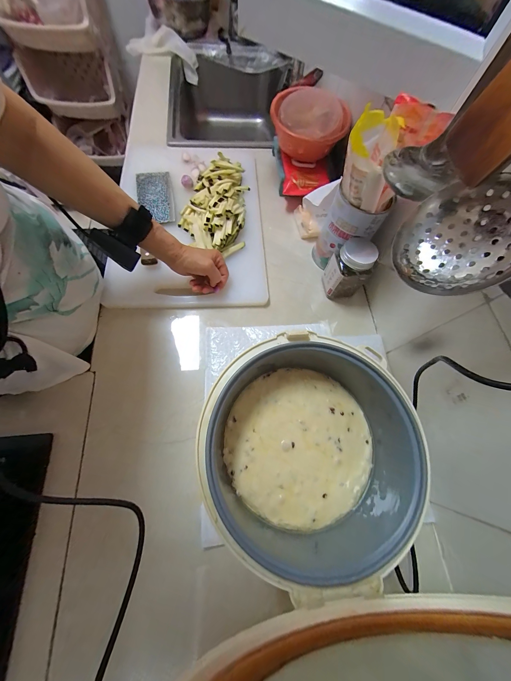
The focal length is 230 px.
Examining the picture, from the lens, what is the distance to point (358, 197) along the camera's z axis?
0.365 meters

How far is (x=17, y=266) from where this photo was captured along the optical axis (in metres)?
0.298

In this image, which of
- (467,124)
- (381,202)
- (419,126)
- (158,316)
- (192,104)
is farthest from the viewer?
(192,104)

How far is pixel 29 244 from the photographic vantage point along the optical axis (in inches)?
12.37

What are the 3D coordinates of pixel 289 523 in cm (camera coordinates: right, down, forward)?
(3.8, 20.6, 26.0)

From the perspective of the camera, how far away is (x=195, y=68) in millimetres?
943

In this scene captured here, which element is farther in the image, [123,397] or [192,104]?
[192,104]

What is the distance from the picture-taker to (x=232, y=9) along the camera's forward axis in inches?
35.72

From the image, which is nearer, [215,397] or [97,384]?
[215,397]

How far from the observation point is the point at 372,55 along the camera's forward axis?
391 millimetres

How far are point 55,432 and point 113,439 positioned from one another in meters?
0.088

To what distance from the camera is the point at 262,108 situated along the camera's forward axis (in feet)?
3.290

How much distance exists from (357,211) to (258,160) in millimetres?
456

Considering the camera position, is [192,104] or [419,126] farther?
[192,104]

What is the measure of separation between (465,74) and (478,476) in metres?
0.589

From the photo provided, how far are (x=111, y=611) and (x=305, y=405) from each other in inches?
14.90

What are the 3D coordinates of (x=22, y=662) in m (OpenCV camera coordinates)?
(-0.291, 0.403, 0.290)

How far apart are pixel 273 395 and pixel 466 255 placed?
0.827ft

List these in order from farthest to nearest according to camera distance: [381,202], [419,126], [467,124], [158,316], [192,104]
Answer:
1. [192,104]
2. [158,316]
3. [381,202]
4. [419,126]
5. [467,124]

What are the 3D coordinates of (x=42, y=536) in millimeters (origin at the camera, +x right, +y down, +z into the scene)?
(-305, 282, 333)

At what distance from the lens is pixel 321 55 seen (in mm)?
445

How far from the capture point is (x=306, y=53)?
466 millimetres

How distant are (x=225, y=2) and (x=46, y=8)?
0.678 m
